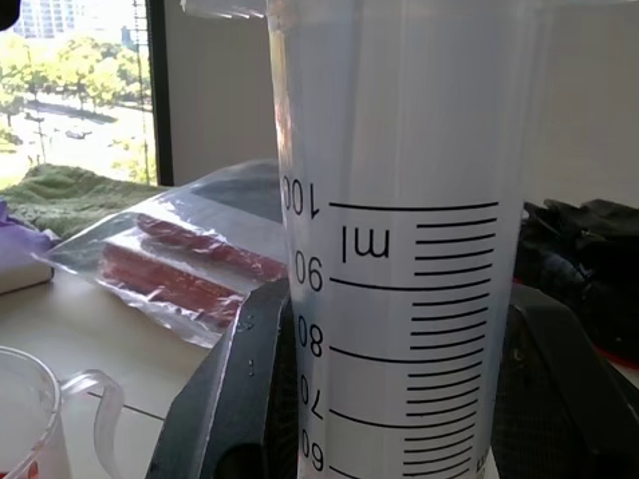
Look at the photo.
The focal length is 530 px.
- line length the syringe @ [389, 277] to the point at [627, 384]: 3.1 cm
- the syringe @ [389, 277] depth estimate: 6.6 cm
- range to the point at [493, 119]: 6.4 cm
